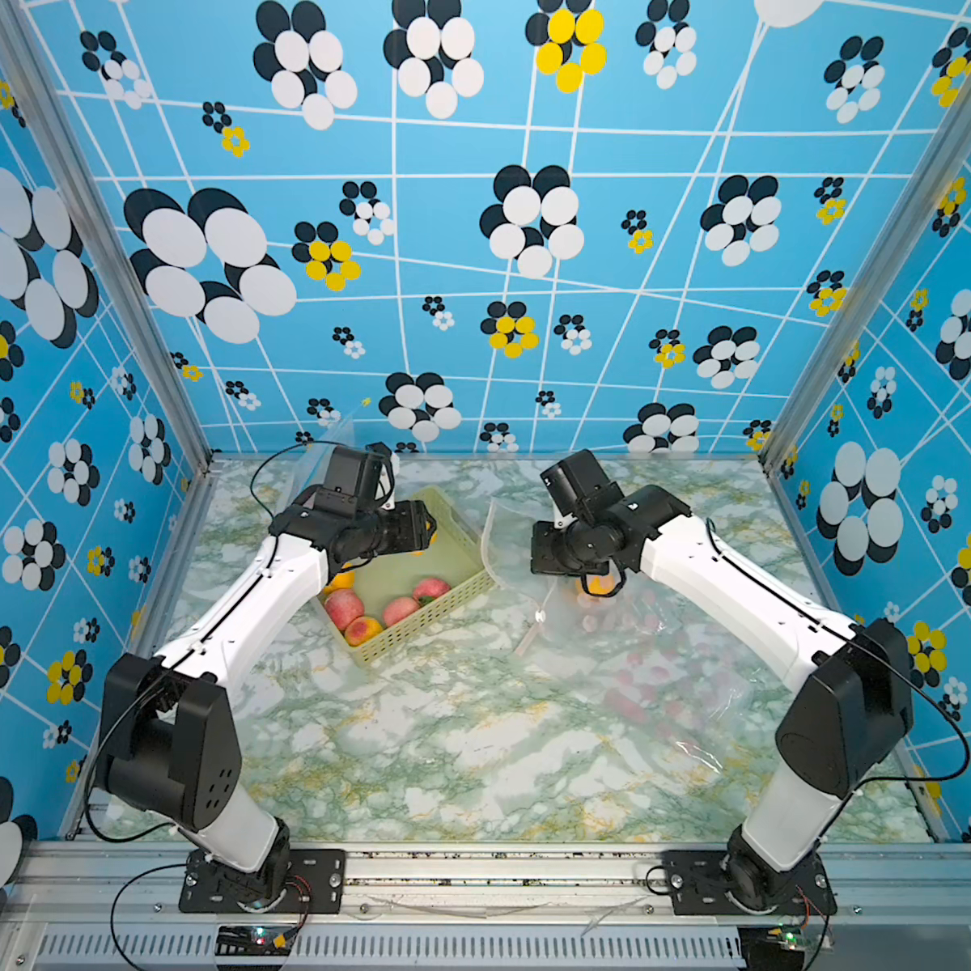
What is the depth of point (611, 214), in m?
0.90
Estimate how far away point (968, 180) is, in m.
0.79
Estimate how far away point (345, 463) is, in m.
0.66
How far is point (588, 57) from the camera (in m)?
0.76
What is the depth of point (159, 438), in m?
1.12
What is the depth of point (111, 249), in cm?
90.1
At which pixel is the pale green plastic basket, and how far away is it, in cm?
(453, 553), 109.0 cm
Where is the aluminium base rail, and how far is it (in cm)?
(110, 908), 68.0 cm
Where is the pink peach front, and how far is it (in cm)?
(402, 607), 93.7 cm
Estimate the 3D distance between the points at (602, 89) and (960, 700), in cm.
95.2
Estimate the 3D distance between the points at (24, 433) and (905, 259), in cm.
126.9
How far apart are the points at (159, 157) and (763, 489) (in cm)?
116.4
